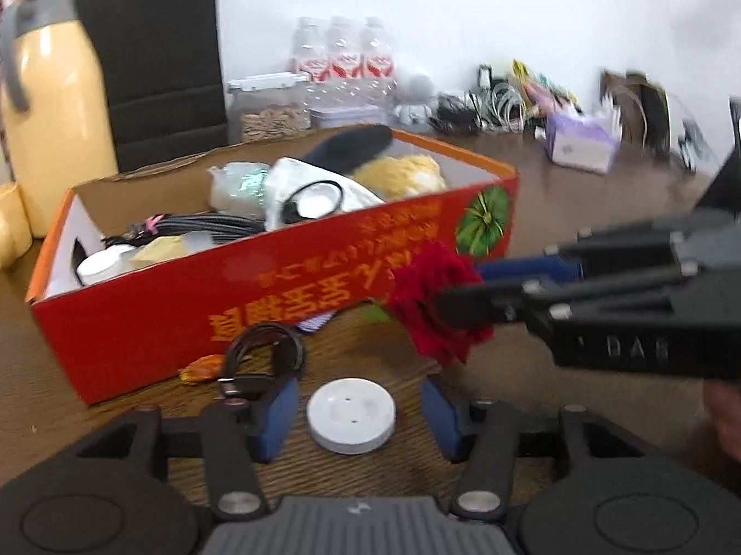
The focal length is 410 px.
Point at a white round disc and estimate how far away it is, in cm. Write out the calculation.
Location: (351, 421)
Opposite edges: (306, 416), (396, 416)
Size in pixels = 396 - 306 = 90 px
Physical size: about 4.0 cm
Distance from the camera = focal length * physical size / size in pixels = 410 * 4.0 / 90 = 18.2 cm
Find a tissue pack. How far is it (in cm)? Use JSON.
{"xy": [583, 141], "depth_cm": 53.9}
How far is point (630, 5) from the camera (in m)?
0.867
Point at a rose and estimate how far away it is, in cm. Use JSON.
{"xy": [424, 313], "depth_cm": 19.0}
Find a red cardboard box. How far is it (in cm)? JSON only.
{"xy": [276, 300], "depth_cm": 21.8}
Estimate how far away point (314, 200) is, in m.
0.284
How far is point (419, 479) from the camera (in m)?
0.160
